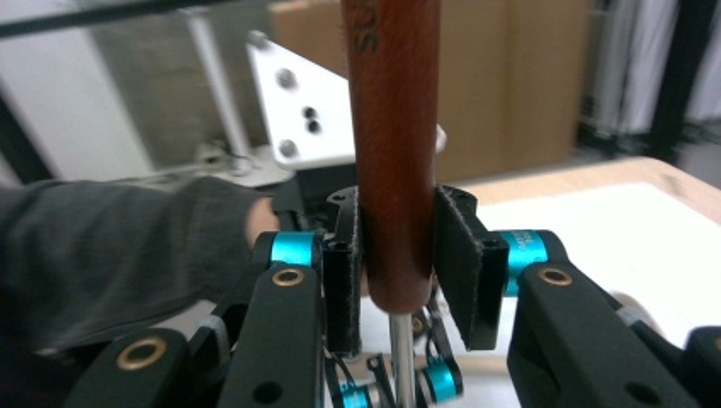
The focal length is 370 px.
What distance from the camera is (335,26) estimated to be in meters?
1.644

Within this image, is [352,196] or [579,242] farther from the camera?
[579,242]

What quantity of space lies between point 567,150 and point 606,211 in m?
1.664

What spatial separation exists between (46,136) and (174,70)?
976mm

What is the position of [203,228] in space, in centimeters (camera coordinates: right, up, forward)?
(-12.0, -1.9, 28.1)

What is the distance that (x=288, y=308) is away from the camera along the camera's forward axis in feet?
0.201

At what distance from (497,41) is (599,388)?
1850mm

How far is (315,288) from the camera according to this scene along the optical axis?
0.067 meters

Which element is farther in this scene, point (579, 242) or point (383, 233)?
point (579, 242)

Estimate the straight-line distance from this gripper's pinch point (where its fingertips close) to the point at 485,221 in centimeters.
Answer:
41.9

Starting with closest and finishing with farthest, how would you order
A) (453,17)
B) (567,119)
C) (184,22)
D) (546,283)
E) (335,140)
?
(546,283), (335,140), (453,17), (567,119), (184,22)

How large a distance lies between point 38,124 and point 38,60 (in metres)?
0.413

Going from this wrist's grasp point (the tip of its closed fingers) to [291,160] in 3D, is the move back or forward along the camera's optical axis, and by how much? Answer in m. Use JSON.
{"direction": "forward", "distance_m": 0.019}

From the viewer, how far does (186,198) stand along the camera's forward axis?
0.962 ft

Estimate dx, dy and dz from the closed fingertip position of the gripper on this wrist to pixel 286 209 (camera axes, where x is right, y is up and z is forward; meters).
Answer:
(-0.046, 0.003, 0.070)

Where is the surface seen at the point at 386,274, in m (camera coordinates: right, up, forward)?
(0.007, -0.019, 0.101)

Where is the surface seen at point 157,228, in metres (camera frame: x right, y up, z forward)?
(-0.163, -0.020, 0.295)

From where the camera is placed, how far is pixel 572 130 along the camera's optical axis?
6.166 feet

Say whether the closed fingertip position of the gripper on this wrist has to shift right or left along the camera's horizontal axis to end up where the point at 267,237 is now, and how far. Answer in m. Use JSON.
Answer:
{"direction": "left", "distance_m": 0.031}

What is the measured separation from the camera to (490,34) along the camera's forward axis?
5.329 ft

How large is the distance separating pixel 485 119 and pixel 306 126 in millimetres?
1828

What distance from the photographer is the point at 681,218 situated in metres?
0.443

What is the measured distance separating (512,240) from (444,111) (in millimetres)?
1789

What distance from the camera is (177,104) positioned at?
7.702 feet

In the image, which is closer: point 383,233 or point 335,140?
point 383,233

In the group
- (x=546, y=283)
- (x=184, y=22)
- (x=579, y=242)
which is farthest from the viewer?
(x=184, y=22)

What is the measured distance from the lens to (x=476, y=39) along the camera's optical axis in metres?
1.631
